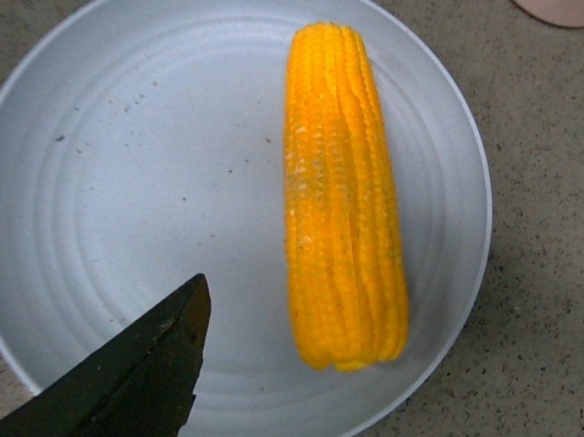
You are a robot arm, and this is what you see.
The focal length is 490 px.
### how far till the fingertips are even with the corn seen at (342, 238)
7.7 centimeters

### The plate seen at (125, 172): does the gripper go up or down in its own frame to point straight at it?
down

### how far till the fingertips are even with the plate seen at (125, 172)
12.1 centimeters

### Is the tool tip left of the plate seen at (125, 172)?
no

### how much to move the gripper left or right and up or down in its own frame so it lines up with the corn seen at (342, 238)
1.5 centimeters to the left, 4.6 centimeters down

